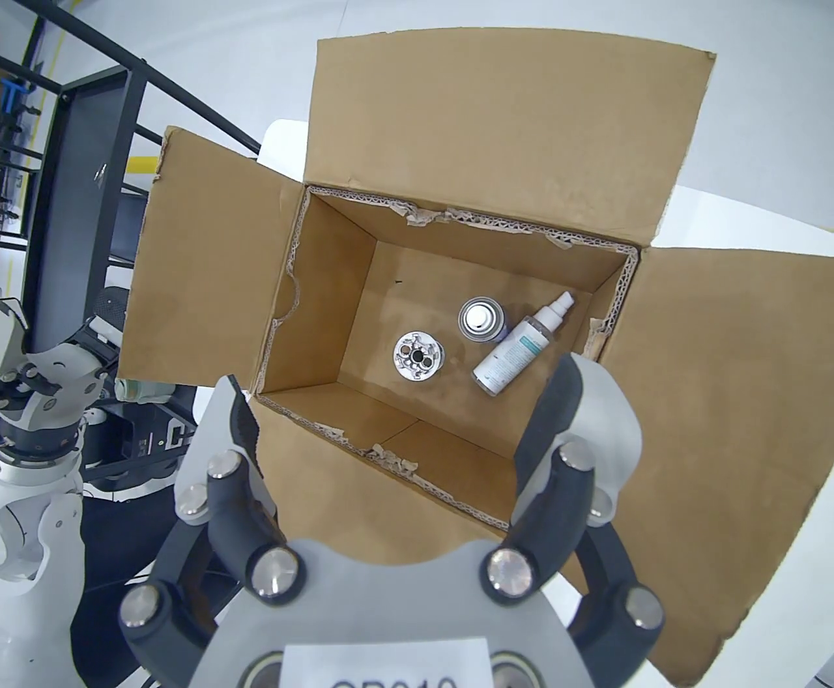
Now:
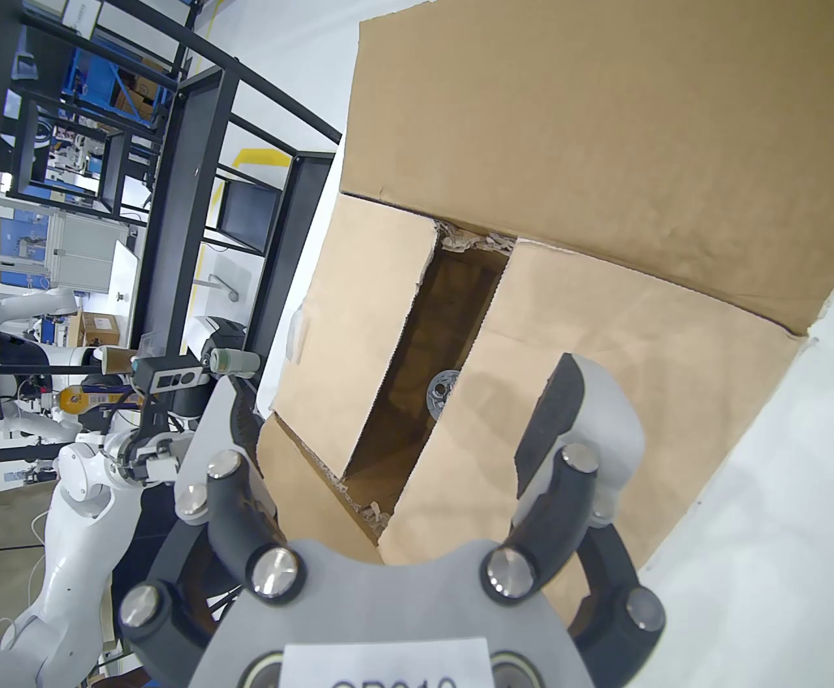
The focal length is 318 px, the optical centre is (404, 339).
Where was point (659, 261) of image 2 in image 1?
[565, 214]
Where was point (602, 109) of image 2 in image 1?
[521, 122]
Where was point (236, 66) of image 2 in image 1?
[144, 68]
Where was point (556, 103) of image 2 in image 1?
[490, 116]
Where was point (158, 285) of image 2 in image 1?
[51, 308]
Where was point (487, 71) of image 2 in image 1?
[437, 91]
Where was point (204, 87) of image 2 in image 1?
[97, 89]
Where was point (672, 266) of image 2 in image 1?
[572, 216]
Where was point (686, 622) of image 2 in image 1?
hidden
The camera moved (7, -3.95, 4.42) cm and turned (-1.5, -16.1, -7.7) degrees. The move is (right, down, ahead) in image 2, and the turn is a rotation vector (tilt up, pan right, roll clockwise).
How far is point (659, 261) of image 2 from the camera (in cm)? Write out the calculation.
Same point in image 1: (565, 214)
Lens distortion: too large to triangulate
Depth by eye ≈ 12.9 cm
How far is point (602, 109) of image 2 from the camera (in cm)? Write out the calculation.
Same point in image 1: (521, 122)
Lens distortion: too large to triangulate
Depth by eye ≈ 13.5 cm
